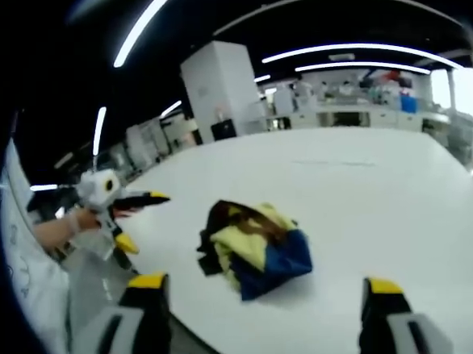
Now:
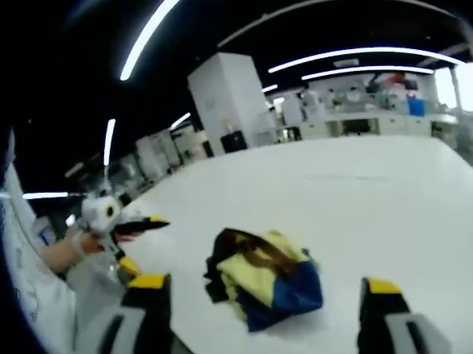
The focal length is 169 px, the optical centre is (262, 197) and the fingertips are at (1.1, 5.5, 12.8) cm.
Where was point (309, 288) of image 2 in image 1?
[299, 254]
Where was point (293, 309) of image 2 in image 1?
[285, 272]
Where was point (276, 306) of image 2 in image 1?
[268, 269]
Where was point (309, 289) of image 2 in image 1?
[299, 256]
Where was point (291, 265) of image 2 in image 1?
[282, 233]
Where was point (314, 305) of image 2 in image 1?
[304, 269]
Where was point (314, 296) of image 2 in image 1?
[304, 261]
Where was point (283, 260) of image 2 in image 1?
[274, 229]
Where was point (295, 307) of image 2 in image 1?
[286, 271]
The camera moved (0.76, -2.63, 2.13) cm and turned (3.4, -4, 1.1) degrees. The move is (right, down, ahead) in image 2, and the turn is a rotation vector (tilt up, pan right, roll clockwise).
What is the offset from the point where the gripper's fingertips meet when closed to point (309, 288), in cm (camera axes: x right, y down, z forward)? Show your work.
Match in image 1: (299, 254)
Lens distortion: too large to triangulate
Depth ≈ 18.0 cm
Right of the camera ≈ 5.8 cm
Down from the camera ≈ 11.1 cm
From the fingertips = (right, down, depth) - fingertips = (5.8, 11.1, 18.0) - (1.1, 5.5, 12.8) = (4.7, 5.6, 5.2) cm
Between the fingers? no
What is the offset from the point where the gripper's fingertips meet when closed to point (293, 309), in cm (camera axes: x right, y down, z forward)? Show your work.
Match in image 1: (285, 272)
Lens distortion: too large to triangulate
Depth ≈ 16.3 cm
Right of the camera ≈ 3.6 cm
Down from the camera ≈ 12.9 cm
From the fingertips = (right, down, depth) - fingertips = (3.6, 12.9, 16.3) - (1.1, 5.5, 12.8) = (2.5, 7.4, 3.5) cm
Between the fingers? no
